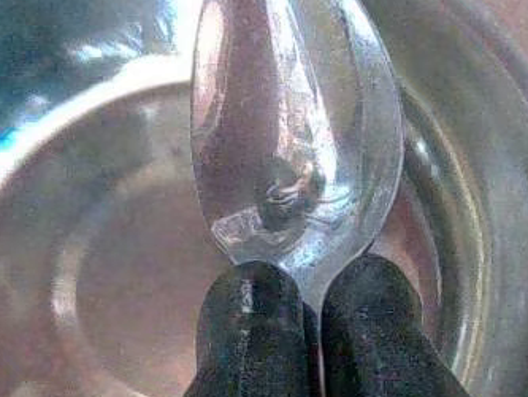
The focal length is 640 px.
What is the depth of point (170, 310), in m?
0.145
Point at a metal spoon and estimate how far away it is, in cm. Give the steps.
Location: (297, 107)
Opposite edges: (193, 115), (402, 124)
Size in the image = √((402 − 193)² + (124 − 115)²) = 209 px
Actual size ≈ 4.1 cm
Distance = focal length × actual size ÷ size in the image = 640 × 4.1 ÷ 209 = 12.6 cm
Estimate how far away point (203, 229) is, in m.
0.152
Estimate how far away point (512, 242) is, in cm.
13.3
